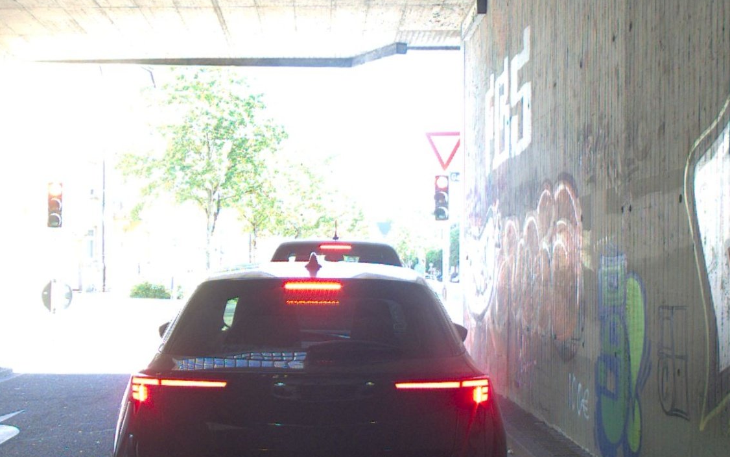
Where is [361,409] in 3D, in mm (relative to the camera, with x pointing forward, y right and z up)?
(4209, -14, -697)

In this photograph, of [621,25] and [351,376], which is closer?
[351,376]

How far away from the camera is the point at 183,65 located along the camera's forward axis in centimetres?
1760

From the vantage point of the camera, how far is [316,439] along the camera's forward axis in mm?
4196

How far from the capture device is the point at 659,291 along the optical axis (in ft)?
22.5

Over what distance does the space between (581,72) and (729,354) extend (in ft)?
12.5

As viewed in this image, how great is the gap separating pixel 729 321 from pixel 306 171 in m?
73.3

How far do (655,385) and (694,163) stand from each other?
150 cm

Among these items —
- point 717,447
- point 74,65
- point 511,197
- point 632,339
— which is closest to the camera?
point 717,447

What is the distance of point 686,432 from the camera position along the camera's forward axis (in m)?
6.30

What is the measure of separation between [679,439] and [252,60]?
41.1 feet

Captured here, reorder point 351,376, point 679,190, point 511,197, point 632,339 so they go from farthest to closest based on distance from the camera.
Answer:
1. point 511,197
2. point 632,339
3. point 679,190
4. point 351,376

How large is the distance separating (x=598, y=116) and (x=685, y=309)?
237 centimetres

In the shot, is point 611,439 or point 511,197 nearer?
point 611,439

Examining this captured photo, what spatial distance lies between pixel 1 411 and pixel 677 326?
742 cm

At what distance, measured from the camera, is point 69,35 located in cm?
1552

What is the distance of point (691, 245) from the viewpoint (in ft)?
20.6

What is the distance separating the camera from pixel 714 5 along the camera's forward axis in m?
5.96

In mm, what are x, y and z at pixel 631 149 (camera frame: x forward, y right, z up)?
(7479, 1898, 531)

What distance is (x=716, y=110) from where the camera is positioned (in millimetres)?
5911

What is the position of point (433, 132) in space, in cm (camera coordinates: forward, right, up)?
(1985, 129, 174)

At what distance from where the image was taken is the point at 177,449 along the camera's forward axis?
4.27m

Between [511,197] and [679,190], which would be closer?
[679,190]
